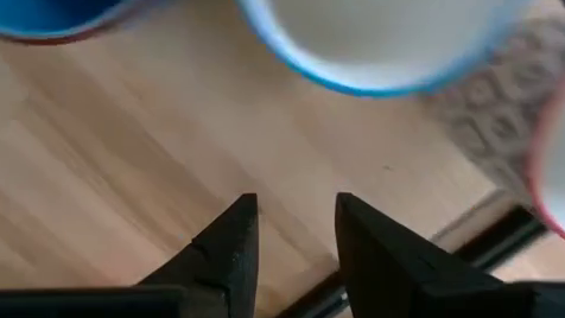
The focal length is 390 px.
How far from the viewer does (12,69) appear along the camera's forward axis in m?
0.245

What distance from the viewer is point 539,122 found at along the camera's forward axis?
5.01 inches

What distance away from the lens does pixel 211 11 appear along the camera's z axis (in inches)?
7.95

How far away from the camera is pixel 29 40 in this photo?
105 mm

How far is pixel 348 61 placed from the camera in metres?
0.113

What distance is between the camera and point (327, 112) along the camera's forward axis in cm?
22.7

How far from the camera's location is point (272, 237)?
30.5cm

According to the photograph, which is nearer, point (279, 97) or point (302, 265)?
point (279, 97)

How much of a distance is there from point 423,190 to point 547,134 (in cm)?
12.5

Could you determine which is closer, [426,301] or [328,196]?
[426,301]

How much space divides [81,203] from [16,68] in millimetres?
105

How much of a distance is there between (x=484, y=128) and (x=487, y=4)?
5.7cm

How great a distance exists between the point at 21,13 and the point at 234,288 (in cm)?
11.5

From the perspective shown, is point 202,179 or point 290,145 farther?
point 202,179

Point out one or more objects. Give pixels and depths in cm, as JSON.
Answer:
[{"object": "blue-rimmed mug", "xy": [389, 6], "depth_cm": 11.2}]

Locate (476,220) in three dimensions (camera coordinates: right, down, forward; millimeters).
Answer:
(136, 43, 278)

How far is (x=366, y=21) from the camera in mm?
113

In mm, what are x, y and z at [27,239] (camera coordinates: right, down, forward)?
(-198, 62, 289)
